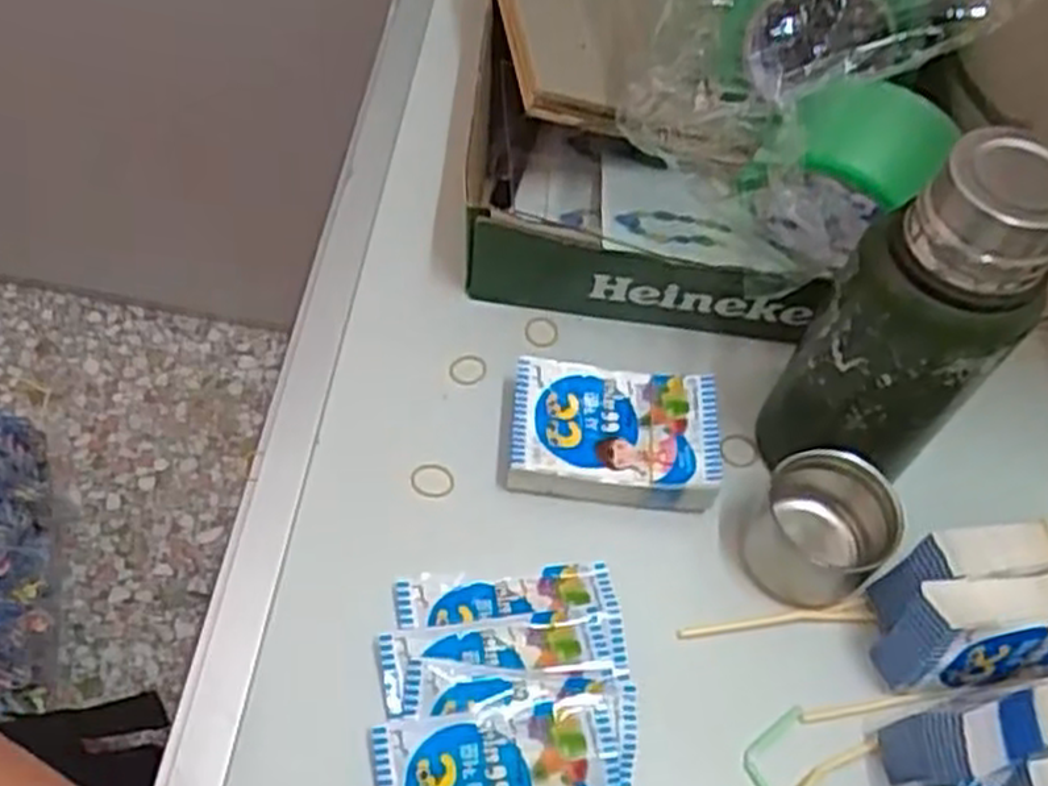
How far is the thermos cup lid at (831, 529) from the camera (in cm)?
47.6
